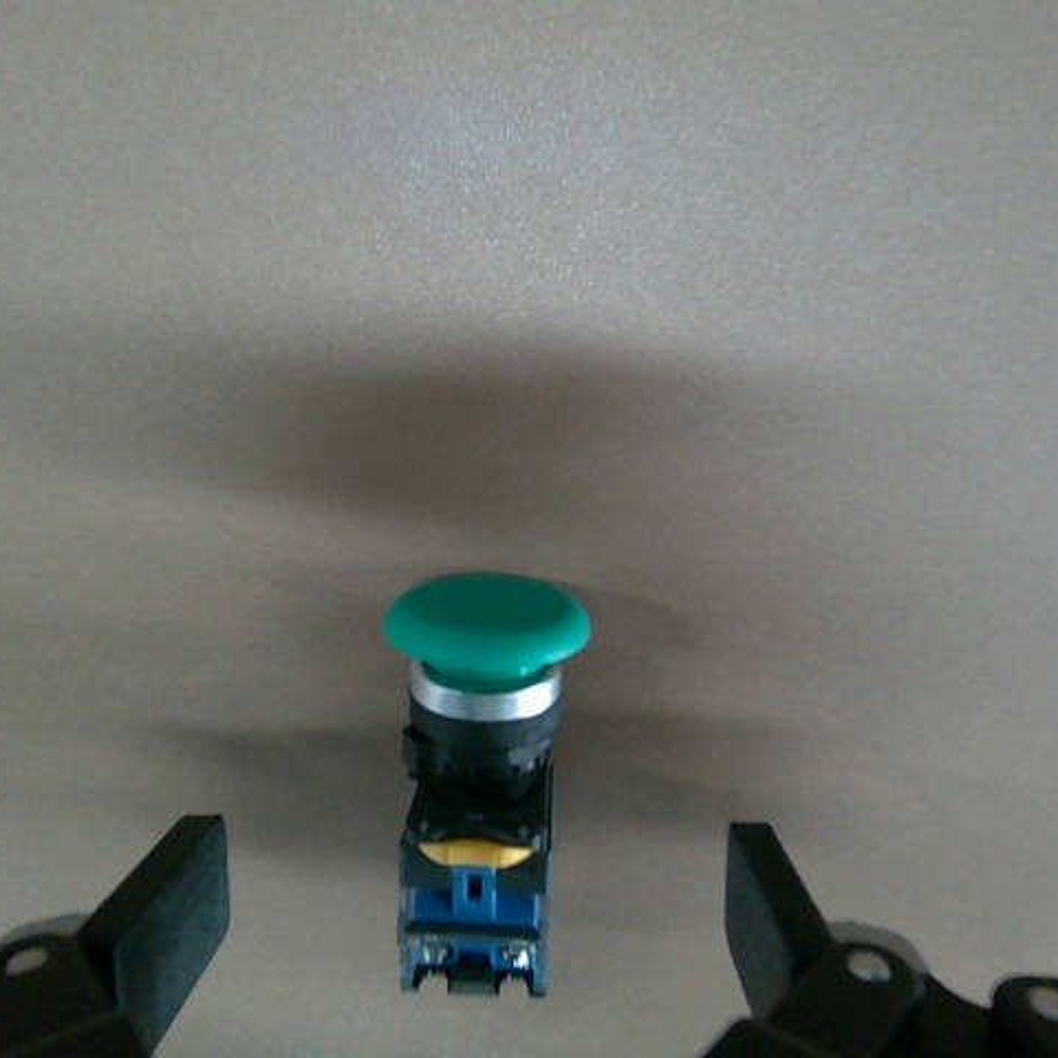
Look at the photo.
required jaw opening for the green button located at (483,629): 4 centimetres
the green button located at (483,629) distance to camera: 16 centimetres
